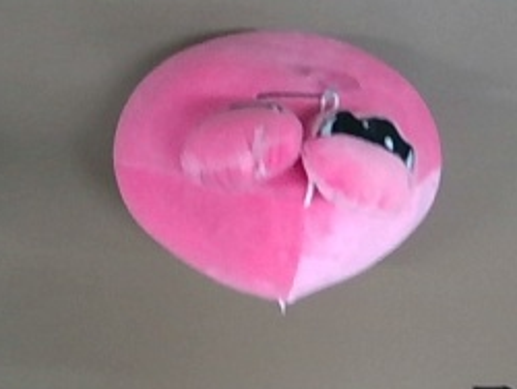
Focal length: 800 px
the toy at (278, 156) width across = 0.16 meters
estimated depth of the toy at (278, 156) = 0.36 meters
